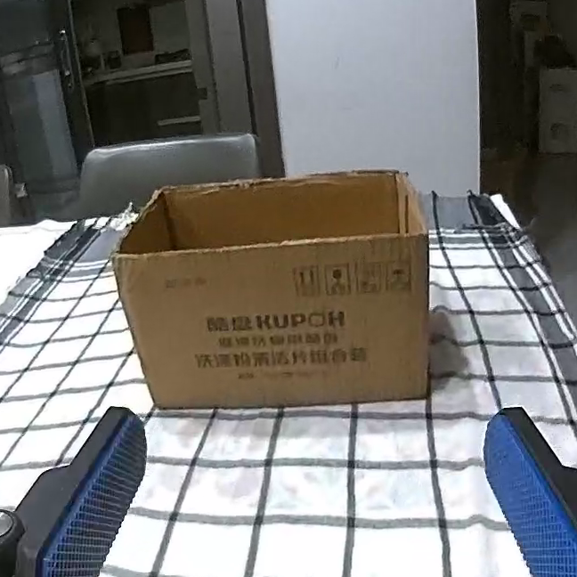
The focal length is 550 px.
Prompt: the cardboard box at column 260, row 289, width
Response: 22.9 cm

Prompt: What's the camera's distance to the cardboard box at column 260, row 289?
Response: 39.1 cm

